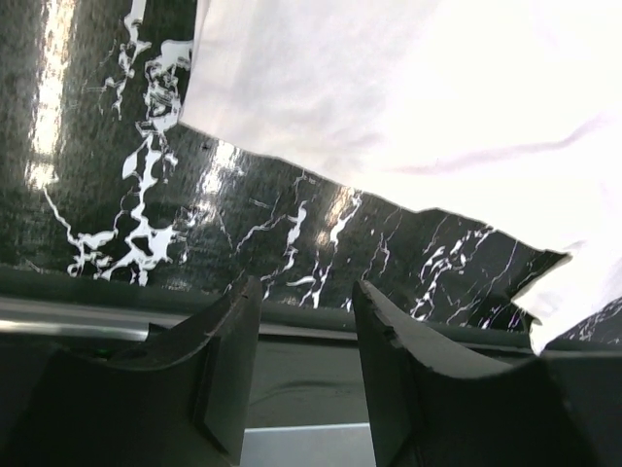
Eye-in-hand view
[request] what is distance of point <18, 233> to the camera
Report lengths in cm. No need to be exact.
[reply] 22 centimeters
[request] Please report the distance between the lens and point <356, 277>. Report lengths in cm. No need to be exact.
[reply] 32 centimeters
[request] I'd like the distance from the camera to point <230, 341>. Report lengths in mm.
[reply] 95 millimeters
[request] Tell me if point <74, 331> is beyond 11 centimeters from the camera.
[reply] yes
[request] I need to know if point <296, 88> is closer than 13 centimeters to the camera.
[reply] no
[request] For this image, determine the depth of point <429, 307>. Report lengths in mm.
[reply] 378 millimeters
